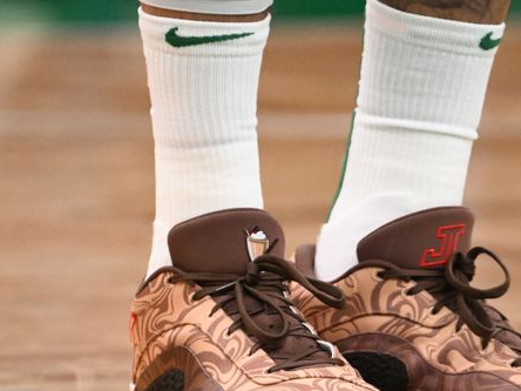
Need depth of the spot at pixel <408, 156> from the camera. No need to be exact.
Around 2.4 metres.
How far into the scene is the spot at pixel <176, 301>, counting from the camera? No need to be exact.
Around 2.4 metres.
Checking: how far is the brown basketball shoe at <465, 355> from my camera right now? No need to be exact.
Around 2.4 metres.
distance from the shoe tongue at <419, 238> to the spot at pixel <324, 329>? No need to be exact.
Around 0.1 metres.
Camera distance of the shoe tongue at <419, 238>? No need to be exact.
Around 2.4 metres.
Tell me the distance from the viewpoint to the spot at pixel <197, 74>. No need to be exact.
Around 2.3 metres.
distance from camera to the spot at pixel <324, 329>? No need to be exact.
Around 2.4 metres.
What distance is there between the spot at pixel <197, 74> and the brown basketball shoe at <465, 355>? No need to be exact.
Around 0.3 metres.
